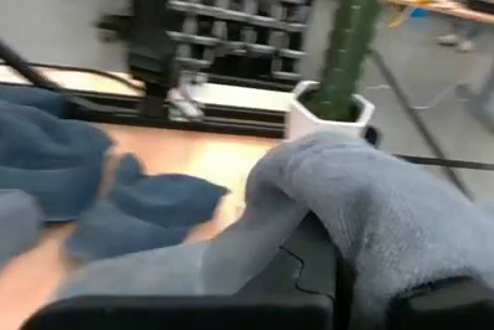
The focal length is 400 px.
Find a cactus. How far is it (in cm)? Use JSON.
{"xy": [329, 104], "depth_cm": 64.8}
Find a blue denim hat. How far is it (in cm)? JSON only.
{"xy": [151, 210], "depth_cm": 54.5}
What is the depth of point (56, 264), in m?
0.501
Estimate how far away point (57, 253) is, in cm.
51.3
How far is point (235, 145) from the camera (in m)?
0.776
